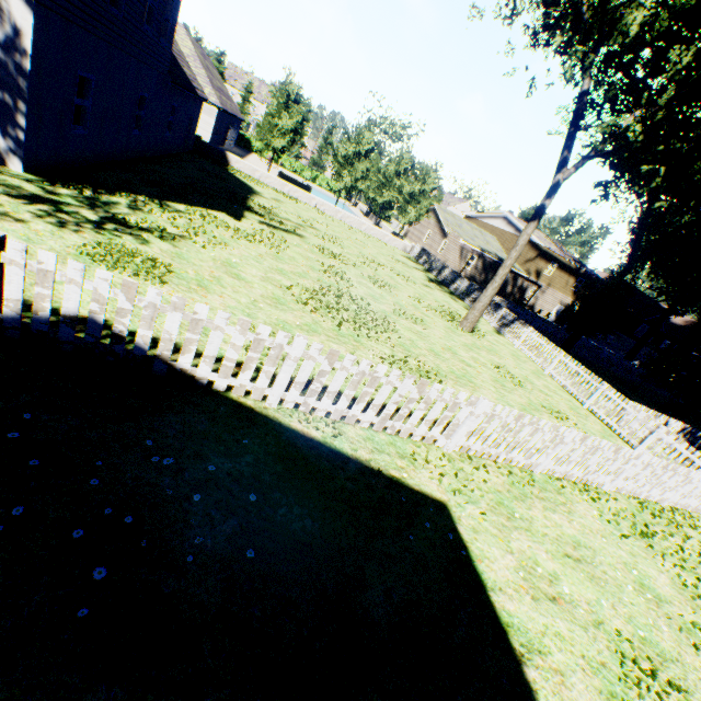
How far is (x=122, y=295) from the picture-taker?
4.23m

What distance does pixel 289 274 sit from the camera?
11570 mm

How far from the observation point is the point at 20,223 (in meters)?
6.61

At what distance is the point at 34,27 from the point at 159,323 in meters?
7.38

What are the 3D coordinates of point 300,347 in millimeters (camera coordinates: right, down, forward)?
(-716, -39, 5035)

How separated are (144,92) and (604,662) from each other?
2051 centimetres

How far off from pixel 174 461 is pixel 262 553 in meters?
1.41

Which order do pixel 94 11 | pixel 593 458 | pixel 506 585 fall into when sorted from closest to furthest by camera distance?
pixel 506 585
pixel 593 458
pixel 94 11

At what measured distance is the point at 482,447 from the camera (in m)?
6.89

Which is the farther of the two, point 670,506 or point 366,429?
point 670,506

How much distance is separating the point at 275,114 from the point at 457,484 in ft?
99.7

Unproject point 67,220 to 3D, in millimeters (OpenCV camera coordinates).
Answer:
(-6128, -2809, 7586)

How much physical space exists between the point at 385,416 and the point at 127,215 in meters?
8.83

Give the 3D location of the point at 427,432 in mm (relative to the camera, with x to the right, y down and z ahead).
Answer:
(1419, 1500, 6441)

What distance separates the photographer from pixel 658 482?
8812 mm

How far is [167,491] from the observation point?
3609 millimetres

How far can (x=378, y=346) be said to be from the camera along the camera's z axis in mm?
9758

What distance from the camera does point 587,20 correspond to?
13836 millimetres

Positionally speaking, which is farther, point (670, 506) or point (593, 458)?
point (670, 506)

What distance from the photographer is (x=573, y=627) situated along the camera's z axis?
4555 mm

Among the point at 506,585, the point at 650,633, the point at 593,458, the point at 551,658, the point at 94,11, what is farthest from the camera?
the point at 94,11

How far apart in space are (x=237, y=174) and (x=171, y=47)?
10682mm
